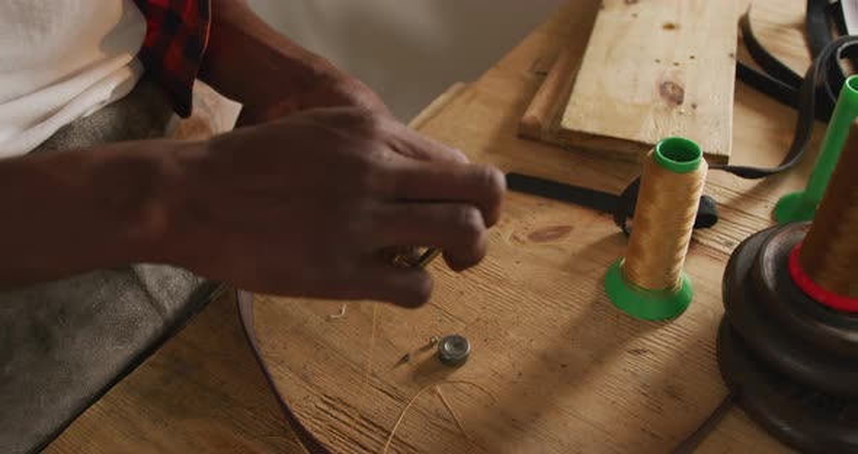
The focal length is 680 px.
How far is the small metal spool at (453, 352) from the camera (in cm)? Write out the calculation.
Endpoints: (436, 350), (470, 350)
True size ≈ 3.0 cm
Apparent size = 470 - 436 = 34 px
Depth = focal length * true size / apparent size = 680 * 3.0 / 34 = 60.0 cm
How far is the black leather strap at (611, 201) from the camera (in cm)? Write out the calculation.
Endpoints: (511, 190), (715, 201)
True size ≈ 22.7 cm
Apparent size = sqrt((715 - 511)^2 + (201 - 190)^2) = 204 px
Depth = focal length * true size / apparent size = 680 * 22.7 / 204 = 75.7 cm
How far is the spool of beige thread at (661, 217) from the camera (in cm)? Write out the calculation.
Endpoints: (669, 136), (647, 321)
True size ≈ 16.6 cm
Apparent size = sqrt((669 - 647)^2 + (321 - 136)^2) = 186 px
Depth = focal length * true size / apparent size = 680 * 16.6 / 186 = 60.7 cm
